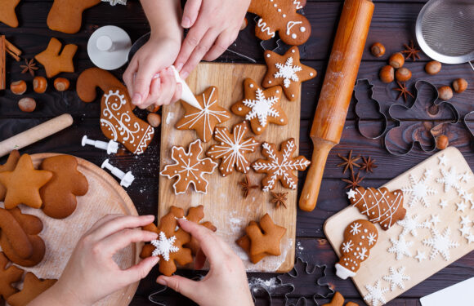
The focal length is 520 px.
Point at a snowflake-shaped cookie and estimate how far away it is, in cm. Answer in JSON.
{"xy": [279, 165], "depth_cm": 64.1}
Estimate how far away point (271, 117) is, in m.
0.644
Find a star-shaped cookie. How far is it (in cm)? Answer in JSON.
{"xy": [203, 114], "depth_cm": 64.0}
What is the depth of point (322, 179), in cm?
67.1
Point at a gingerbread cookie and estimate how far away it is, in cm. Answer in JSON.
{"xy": [168, 243], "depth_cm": 61.2}
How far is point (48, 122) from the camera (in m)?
0.645
